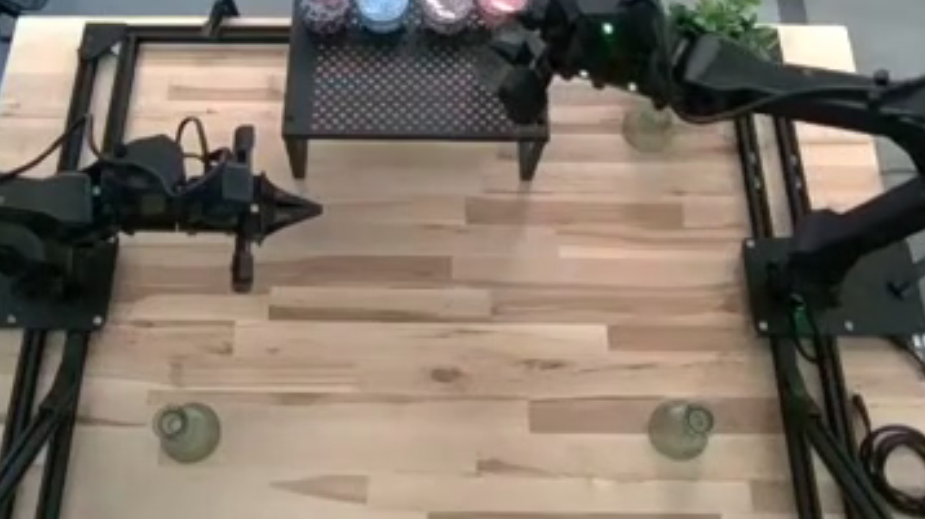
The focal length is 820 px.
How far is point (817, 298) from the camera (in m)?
0.939
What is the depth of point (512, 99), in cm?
85.7
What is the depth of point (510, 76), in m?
0.862
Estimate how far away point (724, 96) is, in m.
0.756
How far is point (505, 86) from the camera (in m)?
0.856
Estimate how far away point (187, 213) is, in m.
0.872
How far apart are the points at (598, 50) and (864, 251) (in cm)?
35.2
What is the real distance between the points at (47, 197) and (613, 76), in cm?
57.9
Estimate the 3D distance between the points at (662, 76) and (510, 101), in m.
0.163
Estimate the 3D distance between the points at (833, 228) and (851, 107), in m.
0.237
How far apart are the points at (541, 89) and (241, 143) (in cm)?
33.2
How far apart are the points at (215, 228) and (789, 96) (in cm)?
58.4
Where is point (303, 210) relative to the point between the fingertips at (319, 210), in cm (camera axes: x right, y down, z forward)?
-1.6, -0.1, -1.4
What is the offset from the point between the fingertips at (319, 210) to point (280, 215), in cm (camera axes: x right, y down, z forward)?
-3.9, 0.4, -2.8
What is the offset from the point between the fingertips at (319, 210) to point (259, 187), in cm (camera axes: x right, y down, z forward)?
-6.3, -2.7, -2.3
